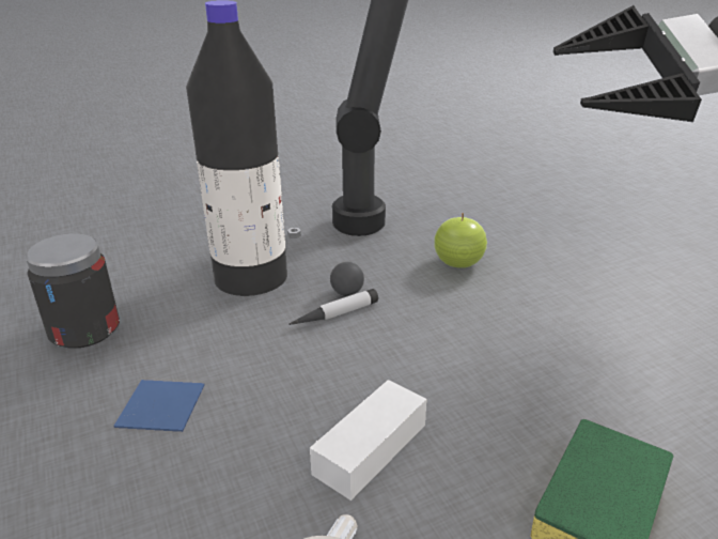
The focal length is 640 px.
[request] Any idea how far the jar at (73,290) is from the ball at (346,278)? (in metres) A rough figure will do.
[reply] Looks like 0.28 m.
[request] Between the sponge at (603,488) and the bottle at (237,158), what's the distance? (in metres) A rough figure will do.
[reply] That's roughly 0.46 m.
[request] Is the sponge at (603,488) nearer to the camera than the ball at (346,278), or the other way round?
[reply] Closer: the sponge
